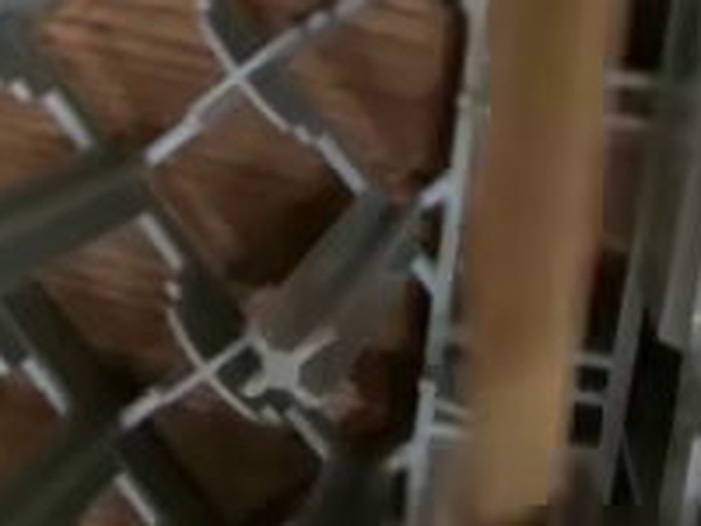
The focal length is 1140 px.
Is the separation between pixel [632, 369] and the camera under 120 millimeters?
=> nope
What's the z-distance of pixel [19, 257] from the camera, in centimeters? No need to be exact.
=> 18 centimeters
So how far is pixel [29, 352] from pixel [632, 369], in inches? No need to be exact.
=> 5 inches
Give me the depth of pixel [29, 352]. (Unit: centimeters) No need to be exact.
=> 24 centimeters
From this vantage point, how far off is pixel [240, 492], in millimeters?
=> 250 millimeters
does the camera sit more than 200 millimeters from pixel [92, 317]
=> yep
